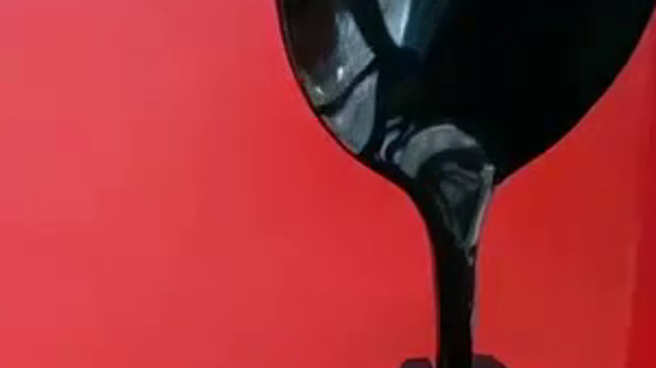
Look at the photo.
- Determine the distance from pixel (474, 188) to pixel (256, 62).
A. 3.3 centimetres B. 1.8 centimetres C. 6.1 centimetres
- C
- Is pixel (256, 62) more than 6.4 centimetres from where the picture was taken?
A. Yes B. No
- A
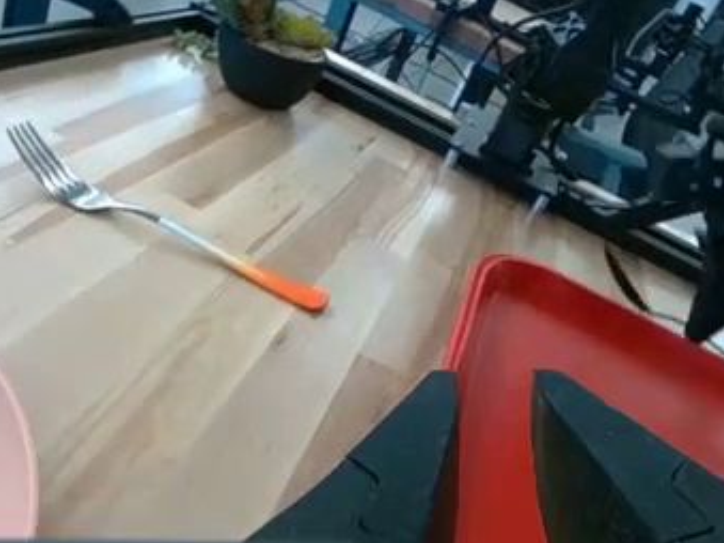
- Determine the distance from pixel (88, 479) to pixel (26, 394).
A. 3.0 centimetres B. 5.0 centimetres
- B
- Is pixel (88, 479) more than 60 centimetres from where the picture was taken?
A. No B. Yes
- A
